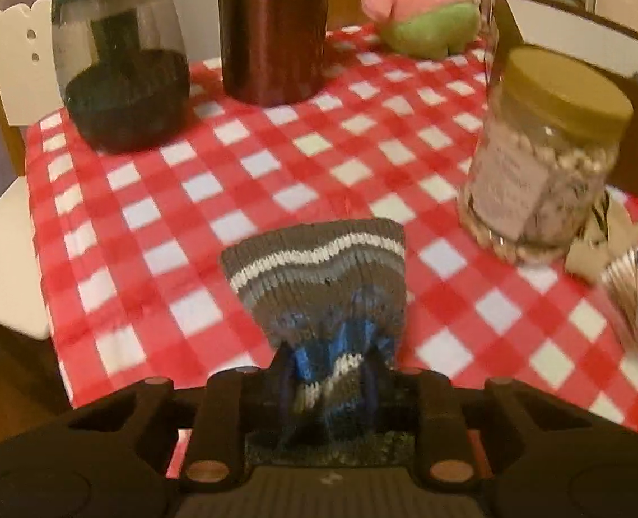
### Find the distance between the white chair at <17, 20> and the camera. (in meters) Format: JSON
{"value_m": 0.577}

### what's the real distance the red checked tablecloth at <163, 210> to the dark brown canister at <275, 9>
(in meters) Format: JSON
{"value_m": 0.211}

### Which of these is closer to the viewer: the dark brown canister at <275, 9> or the spot at pixel <525, 403>? Format: JSON
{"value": "spot at pixel <525, 403>"}

### Compute the depth of the red checked tablecloth at <163, 210> in camera coordinates. (in meters) Format: JSON
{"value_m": 0.311}

